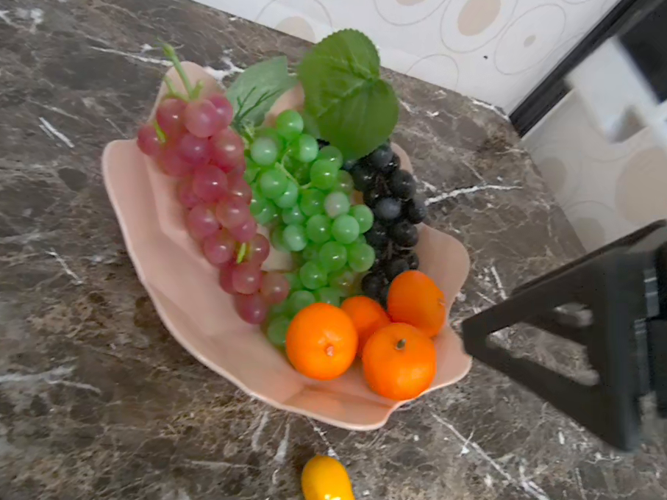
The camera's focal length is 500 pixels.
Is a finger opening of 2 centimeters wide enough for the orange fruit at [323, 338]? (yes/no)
No.
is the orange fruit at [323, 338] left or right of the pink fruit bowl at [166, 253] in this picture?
right
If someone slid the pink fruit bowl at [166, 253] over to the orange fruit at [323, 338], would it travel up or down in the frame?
down
